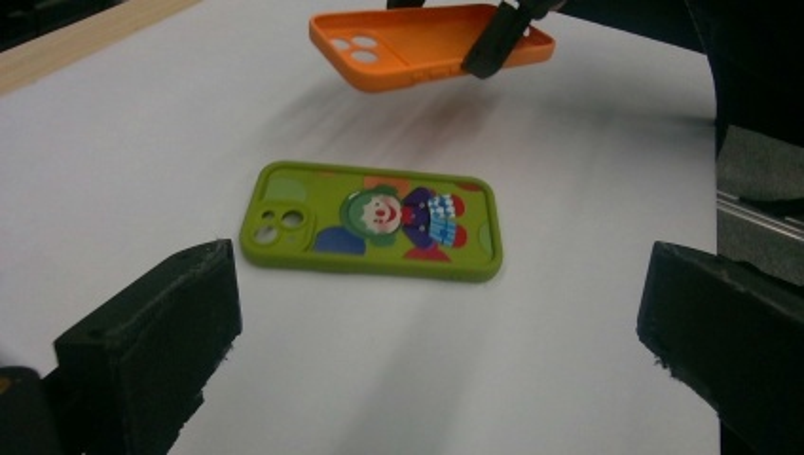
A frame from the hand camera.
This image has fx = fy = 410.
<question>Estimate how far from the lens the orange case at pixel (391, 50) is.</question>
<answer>From where the picture was taken, the orange case at pixel (391, 50) is about 9.9 inches away.</answer>
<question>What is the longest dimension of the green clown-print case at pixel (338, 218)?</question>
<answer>The span of the green clown-print case at pixel (338, 218) along its longest direction is 5.8 inches.</answer>
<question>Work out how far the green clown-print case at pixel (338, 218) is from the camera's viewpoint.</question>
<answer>The image puts the green clown-print case at pixel (338, 218) at a depth of 9.6 inches.</answer>
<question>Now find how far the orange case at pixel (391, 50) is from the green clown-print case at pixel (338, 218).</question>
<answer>The estimated distance from the orange case at pixel (391, 50) to the green clown-print case at pixel (338, 218) is 4.3 inches.</answer>
